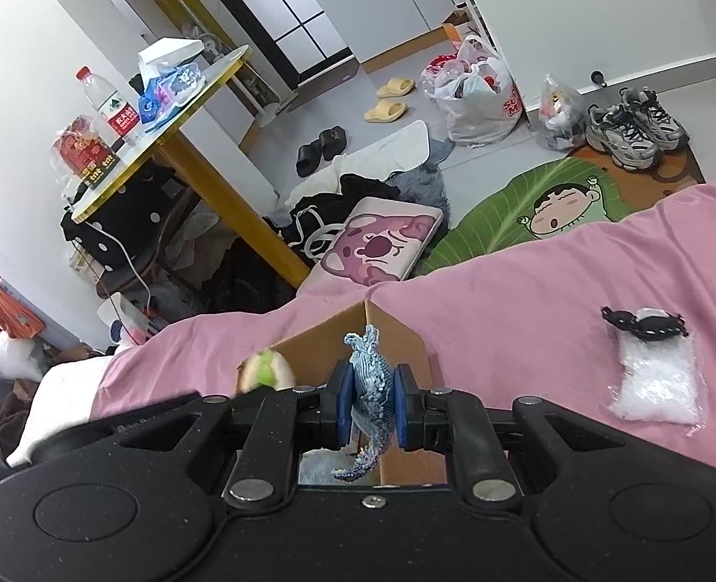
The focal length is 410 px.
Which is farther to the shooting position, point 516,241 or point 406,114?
point 406,114

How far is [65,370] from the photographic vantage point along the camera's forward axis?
93.6cm

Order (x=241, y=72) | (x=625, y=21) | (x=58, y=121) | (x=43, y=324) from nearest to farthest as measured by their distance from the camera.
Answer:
1. (x=625, y=21)
2. (x=58, y=121)
3. (x=43, y=324)
4. (x=241, y=72)

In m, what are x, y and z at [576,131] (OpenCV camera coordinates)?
(0.604, -0.439, 0.963)

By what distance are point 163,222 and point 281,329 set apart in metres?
0.911

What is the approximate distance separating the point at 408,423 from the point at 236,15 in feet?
10.464

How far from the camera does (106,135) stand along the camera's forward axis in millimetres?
745

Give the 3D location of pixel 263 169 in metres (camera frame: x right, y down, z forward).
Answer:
(-0.530, -0.671, 2.189)

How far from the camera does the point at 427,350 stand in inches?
14.69

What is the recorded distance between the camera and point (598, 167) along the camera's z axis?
0.935 meters

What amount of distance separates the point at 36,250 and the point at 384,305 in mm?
1464

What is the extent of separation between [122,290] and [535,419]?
143.1 centimetres

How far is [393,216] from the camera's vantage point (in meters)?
1.146

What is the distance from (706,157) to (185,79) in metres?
1.237

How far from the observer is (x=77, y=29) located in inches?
38.55

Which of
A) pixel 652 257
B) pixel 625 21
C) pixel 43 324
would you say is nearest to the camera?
pixel 652 257

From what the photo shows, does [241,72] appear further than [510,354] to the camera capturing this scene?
Yes

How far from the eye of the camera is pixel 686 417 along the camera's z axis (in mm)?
203

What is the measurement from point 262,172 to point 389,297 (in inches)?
76.28

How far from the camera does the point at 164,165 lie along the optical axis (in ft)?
4.097

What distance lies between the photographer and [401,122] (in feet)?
5.407

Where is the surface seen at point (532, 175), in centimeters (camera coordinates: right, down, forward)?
(49.4, -32.6, 106.4)

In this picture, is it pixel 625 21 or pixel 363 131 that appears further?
pixel 363 131
